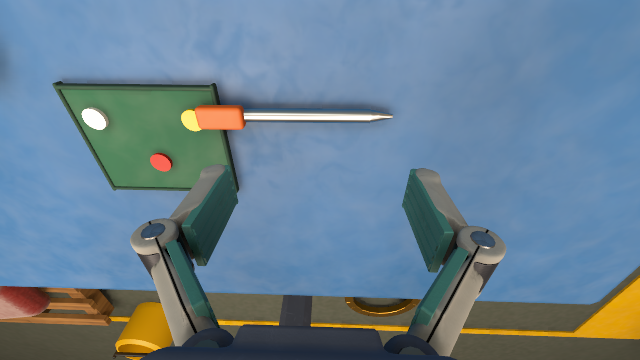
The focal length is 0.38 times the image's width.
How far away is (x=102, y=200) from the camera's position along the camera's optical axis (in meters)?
0.340

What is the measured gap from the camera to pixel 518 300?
44.2cm

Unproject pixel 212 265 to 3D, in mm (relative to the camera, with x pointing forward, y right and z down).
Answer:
(413, -171, 136)

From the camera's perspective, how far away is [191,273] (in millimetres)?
80

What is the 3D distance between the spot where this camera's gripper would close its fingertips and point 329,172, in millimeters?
168

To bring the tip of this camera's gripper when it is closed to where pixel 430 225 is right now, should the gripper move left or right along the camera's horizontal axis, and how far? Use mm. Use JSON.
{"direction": "right", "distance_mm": 46}

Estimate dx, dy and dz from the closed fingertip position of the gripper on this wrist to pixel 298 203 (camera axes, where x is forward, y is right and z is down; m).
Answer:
(0.196, -0.027, 0.026)

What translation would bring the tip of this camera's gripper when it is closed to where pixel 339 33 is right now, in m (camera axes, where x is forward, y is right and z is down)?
(0.085, 0.017, -0.129)

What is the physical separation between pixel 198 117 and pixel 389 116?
183 millimetres

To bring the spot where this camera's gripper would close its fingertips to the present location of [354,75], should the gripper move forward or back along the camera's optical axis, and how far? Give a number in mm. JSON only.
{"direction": "forward", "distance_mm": 104}

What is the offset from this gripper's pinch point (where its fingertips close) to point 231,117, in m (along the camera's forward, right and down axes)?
(0.109, -0.083, -0.063)

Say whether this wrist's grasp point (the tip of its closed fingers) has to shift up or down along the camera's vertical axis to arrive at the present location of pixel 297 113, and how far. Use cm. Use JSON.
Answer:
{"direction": "up", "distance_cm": 6.8}

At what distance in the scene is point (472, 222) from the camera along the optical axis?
0.342 metres

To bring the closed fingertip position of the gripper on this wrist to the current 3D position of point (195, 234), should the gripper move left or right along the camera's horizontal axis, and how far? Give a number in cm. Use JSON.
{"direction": "left", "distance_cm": 4.7}

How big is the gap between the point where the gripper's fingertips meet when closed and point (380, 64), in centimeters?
15.6

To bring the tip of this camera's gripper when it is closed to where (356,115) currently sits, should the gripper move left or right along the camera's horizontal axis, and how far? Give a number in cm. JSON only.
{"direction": "right", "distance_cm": 3.5}

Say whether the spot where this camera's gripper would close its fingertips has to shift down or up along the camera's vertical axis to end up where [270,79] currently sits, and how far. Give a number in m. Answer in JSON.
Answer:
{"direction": "up", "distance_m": 0.099}

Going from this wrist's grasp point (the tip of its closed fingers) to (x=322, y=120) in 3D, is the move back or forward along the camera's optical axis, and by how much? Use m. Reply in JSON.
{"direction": "forward", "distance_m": 0.116}
